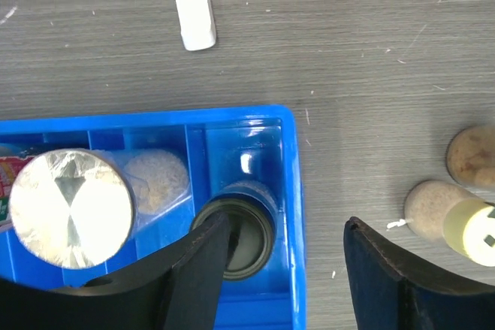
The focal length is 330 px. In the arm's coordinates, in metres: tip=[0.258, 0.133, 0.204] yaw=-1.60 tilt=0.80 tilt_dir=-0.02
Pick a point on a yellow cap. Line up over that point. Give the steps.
Yellow cap: at (483, 229)
Where the gripper would land: (287, 196)
Offset right in the picture ≈ 0.147 m
Offset up in the picture ≈ -0.023 m
Picture right, in the arm's axes = (cos(yaw), sin(yaw)) = (cos(-1.60), sin(-1.60)) = (-0.029, -1.000)
Picture up, in the arm's axes = (-sin(yaw), cos(yaw)) = (1.000, -0.029)
Move = offset right × picture right + offset up × picture up = 0.147 × (-0.029, -1.000) + (-0.023) × (1.000, -0.029) = (-0.027, -0.146) m
New position = tip + move = (0.258, 0.133) + (-0.027, -0.146) = (0.231, -0.013) m
Length of the move = √((-0.027)² + (-0.146)²) = 0.148 m
Lined up already (within 0.02 m)? 0.148 ≥ 0.02, so no
